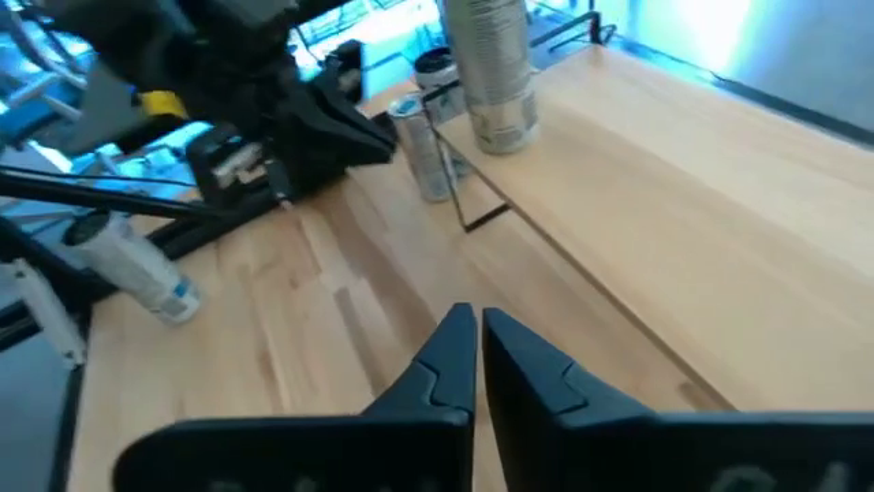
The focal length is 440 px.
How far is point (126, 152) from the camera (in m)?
0.915
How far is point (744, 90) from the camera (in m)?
1.876
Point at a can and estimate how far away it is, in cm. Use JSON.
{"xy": [492, 69], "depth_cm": 32.2}
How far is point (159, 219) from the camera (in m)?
0.723
